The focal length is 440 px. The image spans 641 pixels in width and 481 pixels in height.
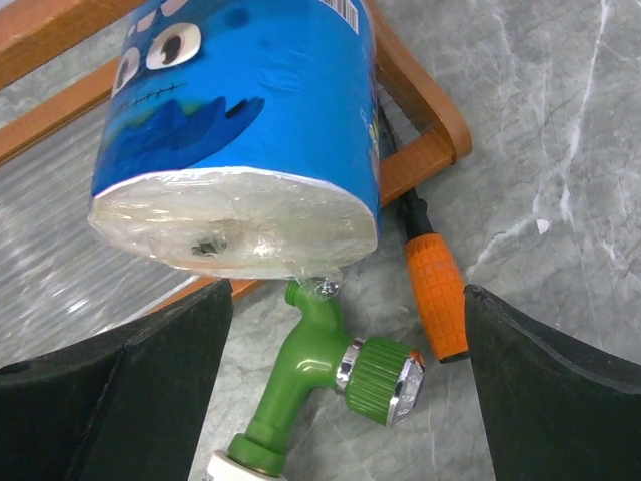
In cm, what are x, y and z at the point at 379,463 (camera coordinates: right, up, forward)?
(3.0, -11.2, 21.7)

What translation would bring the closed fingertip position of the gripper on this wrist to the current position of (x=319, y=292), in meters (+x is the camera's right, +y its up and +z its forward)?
(-0.008, -0.008, 0.073)

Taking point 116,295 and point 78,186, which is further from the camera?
point 78,186

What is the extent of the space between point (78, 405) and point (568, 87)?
28.3cm

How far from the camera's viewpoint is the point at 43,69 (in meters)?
0.346

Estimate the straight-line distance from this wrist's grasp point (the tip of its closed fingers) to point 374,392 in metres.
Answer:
0.068

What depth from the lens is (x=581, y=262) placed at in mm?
220

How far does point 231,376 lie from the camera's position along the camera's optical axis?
0.809ft

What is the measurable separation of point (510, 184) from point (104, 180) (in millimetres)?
202

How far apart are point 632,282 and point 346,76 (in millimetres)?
181

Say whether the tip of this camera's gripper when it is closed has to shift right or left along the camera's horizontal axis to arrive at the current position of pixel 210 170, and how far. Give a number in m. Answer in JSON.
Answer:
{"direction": "left", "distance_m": 0.040}

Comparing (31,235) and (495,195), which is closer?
(495,195)

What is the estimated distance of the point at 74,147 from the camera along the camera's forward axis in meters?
0.307

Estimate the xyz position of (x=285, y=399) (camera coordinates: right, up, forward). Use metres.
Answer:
(-0.016, -0.076, 0.211)

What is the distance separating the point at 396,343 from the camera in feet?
0.674

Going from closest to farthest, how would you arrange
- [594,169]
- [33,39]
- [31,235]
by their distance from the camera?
[33,39] < [594,169] < [31,235]

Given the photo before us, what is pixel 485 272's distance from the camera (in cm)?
23.0

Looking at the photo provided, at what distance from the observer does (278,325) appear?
24.8 cm

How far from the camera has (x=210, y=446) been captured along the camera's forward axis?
0.239m

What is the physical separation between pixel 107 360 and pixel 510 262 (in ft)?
0.665

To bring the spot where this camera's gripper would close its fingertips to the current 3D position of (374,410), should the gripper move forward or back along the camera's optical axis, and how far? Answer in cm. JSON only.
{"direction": "forward", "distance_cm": 4.5}

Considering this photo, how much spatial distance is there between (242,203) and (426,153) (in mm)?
126

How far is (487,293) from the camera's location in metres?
0.129

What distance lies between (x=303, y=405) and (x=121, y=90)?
0.170 m

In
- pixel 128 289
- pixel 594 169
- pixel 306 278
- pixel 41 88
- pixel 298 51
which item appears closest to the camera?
pixel 298 51

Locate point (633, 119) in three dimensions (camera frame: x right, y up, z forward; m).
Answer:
(0.181, 0.070, 0.233)

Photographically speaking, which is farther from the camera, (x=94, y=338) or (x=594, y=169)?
(x=594, y=169)
